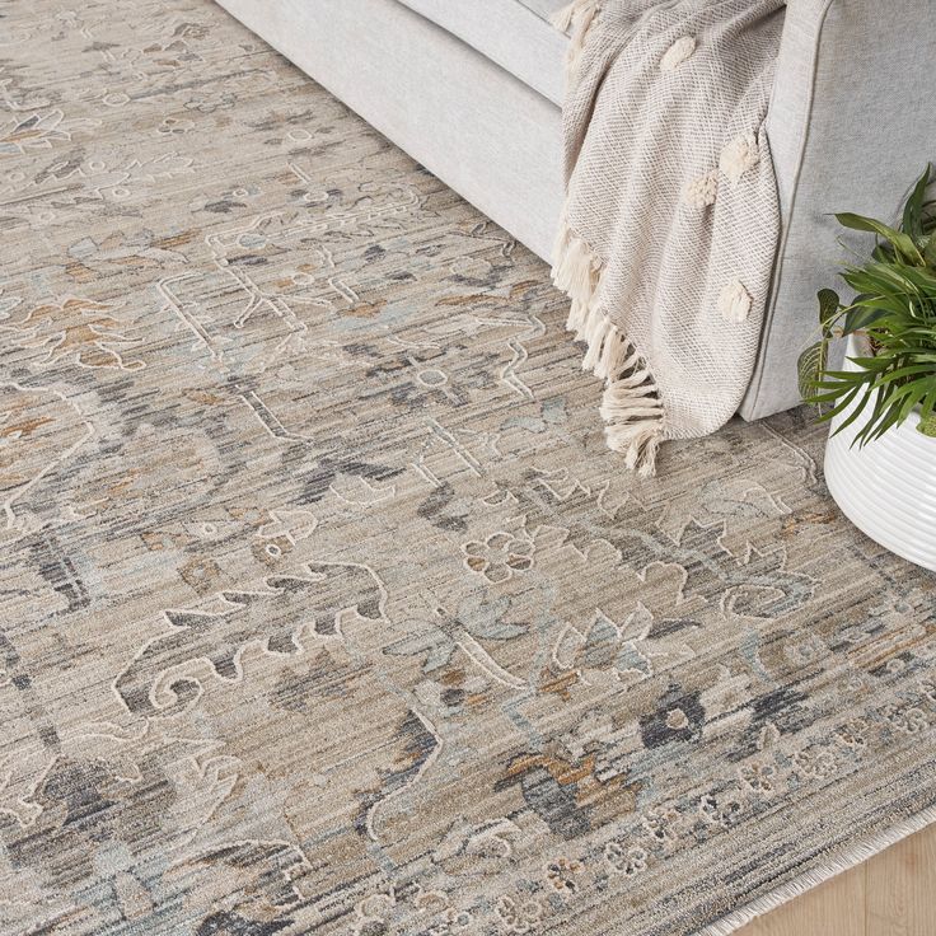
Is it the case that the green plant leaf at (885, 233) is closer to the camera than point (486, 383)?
Yes.
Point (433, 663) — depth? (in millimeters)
~2367 millimeters.
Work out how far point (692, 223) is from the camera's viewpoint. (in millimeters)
~2606 millimeters.
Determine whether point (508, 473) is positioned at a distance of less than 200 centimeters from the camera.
No.
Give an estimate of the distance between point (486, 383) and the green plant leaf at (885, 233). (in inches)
~27.2 inches.
